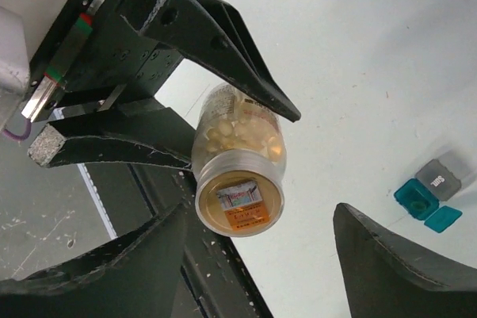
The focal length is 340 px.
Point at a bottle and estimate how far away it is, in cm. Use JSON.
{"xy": [238, 157], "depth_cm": 14.9}
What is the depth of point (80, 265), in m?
0.079
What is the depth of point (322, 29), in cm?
41.0
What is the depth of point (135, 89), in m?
0.191
